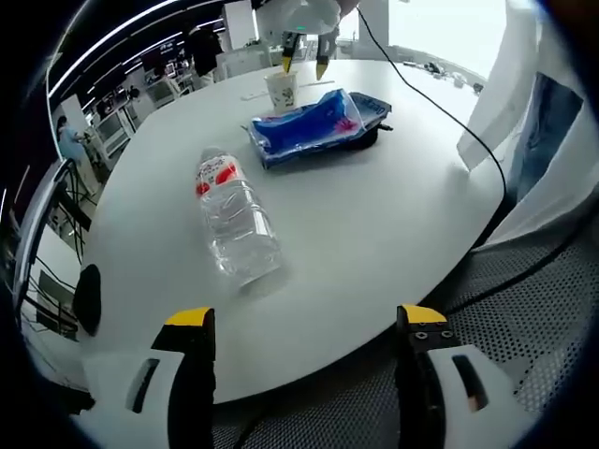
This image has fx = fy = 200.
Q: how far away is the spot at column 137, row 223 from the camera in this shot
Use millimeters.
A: About 211 mm from the camera.
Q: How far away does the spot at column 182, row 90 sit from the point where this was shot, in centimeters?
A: 188.7 cm.
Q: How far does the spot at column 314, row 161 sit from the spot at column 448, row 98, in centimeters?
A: I'd say 70.4 cm.
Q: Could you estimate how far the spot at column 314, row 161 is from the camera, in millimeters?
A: About 247 mm from the camera.
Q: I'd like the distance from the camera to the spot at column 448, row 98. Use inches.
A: The depth is 19.3 in.
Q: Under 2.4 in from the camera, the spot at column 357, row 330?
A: no
